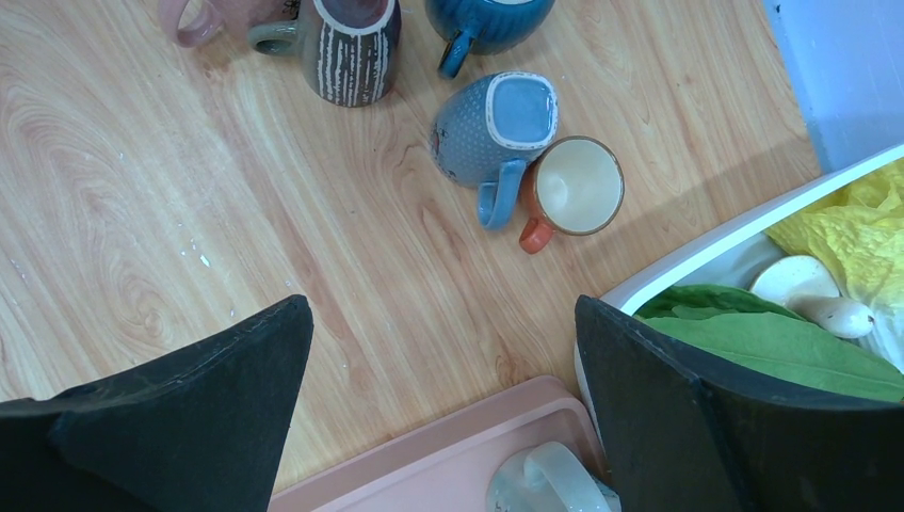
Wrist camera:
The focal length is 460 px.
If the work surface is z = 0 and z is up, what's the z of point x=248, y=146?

Its height is 0.00 m.

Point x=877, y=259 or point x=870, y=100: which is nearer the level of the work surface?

It's point x=870, y=100.

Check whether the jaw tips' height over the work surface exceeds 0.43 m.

No.

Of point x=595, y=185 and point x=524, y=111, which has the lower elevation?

It's point x=595, y=185.

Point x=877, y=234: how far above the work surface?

Its height is 0.10 m.

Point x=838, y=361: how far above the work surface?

It's 0.08 m up.

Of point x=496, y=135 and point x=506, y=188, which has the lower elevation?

It's point x=506, y=188.

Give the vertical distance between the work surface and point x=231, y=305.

It's 0.00 m up.

